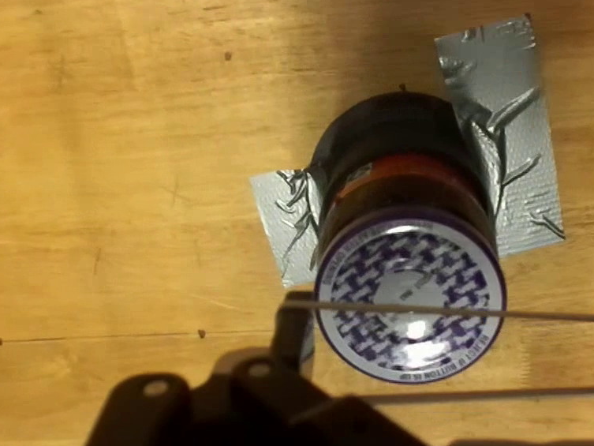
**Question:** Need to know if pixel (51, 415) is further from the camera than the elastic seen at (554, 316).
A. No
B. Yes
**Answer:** B.

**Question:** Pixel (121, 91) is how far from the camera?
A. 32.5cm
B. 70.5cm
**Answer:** A.

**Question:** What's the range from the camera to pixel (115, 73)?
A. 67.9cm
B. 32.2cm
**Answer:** B.

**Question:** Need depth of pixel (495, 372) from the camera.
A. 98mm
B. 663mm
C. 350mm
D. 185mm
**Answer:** C.

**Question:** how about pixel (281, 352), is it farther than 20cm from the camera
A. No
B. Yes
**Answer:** A.

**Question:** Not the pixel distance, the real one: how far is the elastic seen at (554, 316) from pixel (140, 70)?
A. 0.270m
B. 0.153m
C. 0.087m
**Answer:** A.

